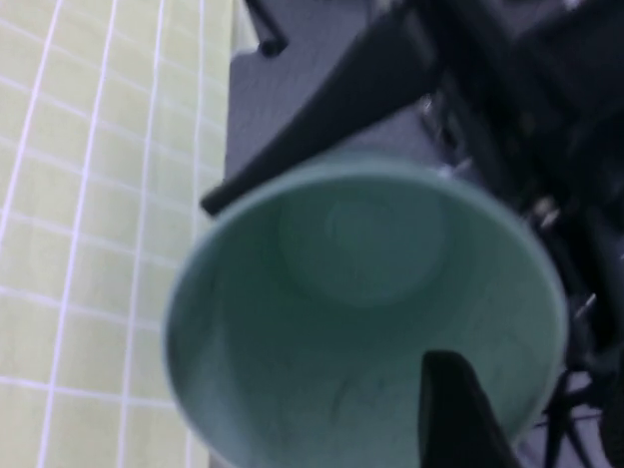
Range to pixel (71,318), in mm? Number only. 294
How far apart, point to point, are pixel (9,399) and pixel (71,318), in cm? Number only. 4.8
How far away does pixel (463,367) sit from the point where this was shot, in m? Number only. 0.103
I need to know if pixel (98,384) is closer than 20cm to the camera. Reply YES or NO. NO
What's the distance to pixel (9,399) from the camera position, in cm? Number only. 25.8
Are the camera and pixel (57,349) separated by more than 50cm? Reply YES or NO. NO
